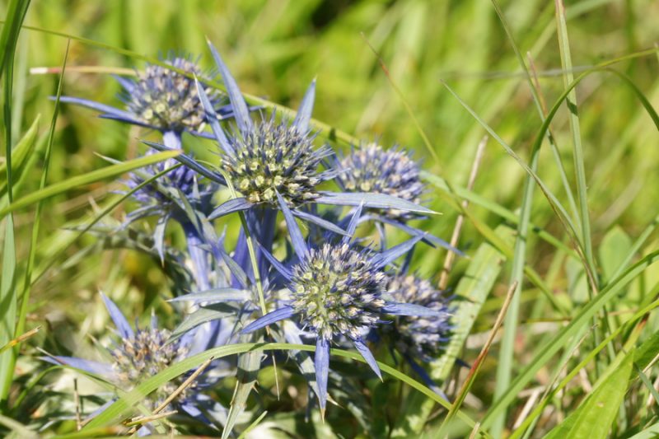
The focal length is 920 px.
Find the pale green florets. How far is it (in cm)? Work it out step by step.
Position in the image: (274, 165)
Endpoints: (224, 156), (321, 175)
Size in pixels = sqrt((321 - 224)**2 + (175 - 156)**2) = 99 px
Real size ~ 1.7 cm
Distance = focal length * real size / size in pixels = 920 * 1.7 / 99 = 15.8 cm
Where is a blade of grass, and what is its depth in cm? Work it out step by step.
Position in the image: (39, 213)
Endpoints: (14, 357), (68, 43)
Size in pixels = sqrt((68 - 14)**2 + (357 - 43)**2) = 319 px
Real size ~ 5.6 cm
Distance = focal length * real size / size in pixels = 920 * 5.6 / 319 = 16.2 cm
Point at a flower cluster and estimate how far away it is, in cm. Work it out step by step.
Position in the image: (310, 263)
Endpoints: (66, 98), (428, 358)
Size in pixels = sqrt((428 - 66)**2 + (358 - 98)**2) = 446 px
Real size ~ 8.2 cm
Distance = focal length * real size / size in pixels = 920 * 8.2 / 446 = 16.9 cm
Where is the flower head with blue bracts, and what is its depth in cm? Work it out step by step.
Position in the image: (280, 161)
Endpoints: (198, 88), (432, 212)
Size in pixels = sqrt((432 - 198)**2 + (212 - 88)**2) = 265 px
Real size ~ 4.7 cm
Distance = focal length * real size / size in pixels = 920 * 4.7 / 265 = 16.3 cm
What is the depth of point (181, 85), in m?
0.182
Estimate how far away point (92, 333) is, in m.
0.214
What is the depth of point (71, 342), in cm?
19.1
